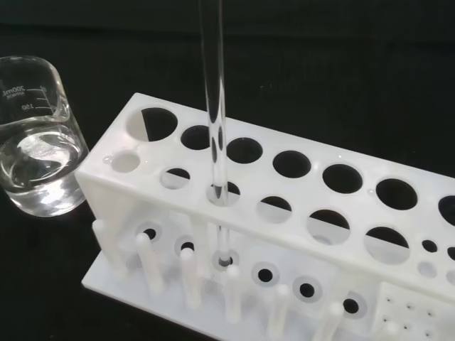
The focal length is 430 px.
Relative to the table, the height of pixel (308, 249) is 90 mm.
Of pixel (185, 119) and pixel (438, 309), pixel (185, 119) is higher.
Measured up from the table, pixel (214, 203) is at 88 mm.
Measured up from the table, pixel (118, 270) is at 16 mm.
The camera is 280 mm above the table.
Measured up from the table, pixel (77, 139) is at 53 mm.
